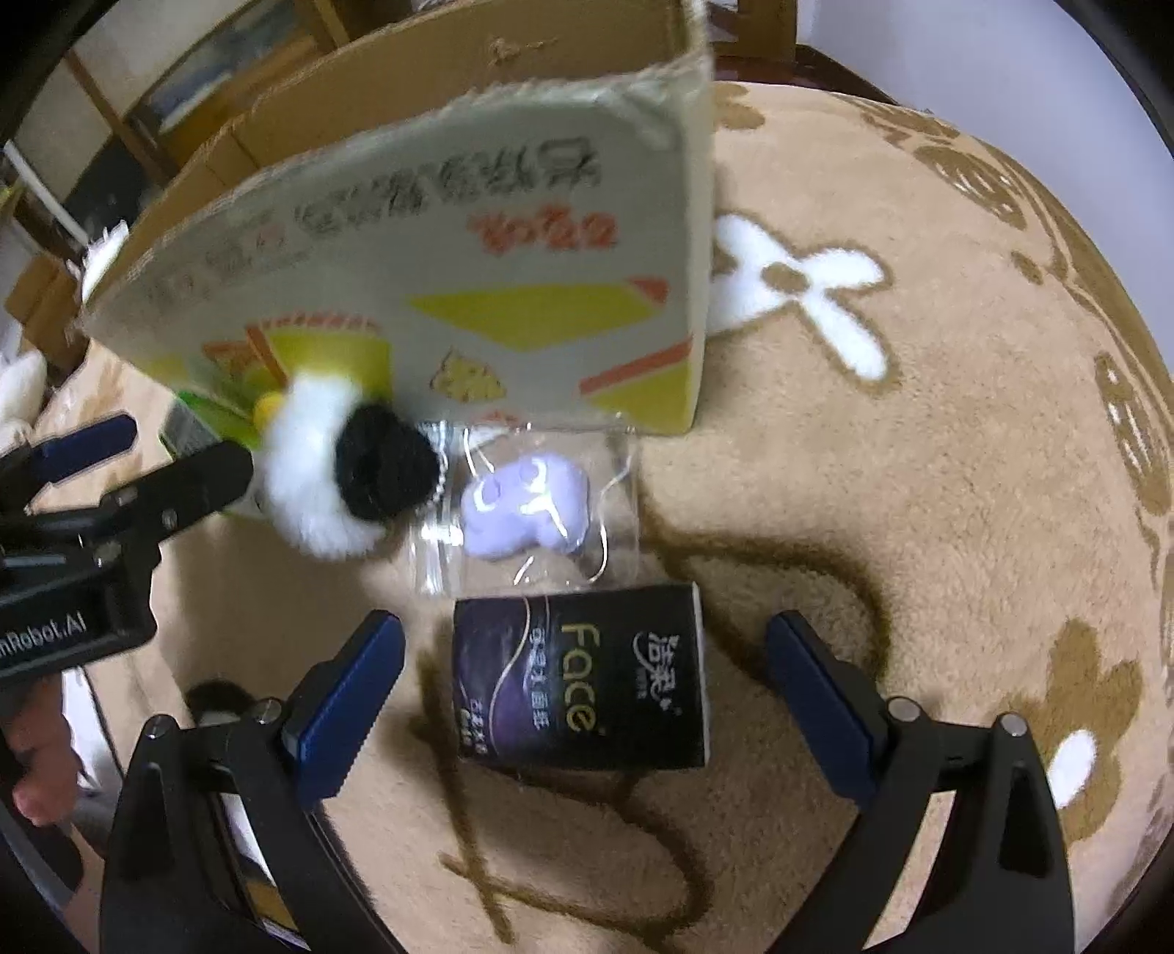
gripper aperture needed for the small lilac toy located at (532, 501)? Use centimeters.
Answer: 2.6 centimeters
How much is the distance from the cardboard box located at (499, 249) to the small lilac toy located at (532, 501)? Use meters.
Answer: 0.074 meters
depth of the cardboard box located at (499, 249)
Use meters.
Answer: 0.070 meters
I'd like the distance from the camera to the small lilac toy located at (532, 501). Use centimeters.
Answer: 12.8 centimeters
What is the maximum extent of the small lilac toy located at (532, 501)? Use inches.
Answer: 1.5 inches
